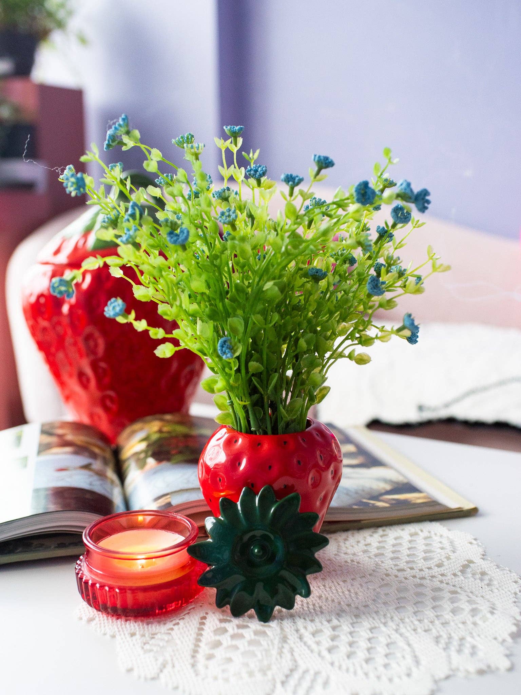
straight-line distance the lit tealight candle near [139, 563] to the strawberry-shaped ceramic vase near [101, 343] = 33.4 cm
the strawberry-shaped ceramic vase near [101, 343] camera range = 91.1 cm
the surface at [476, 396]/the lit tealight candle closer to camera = the lit tealight candle
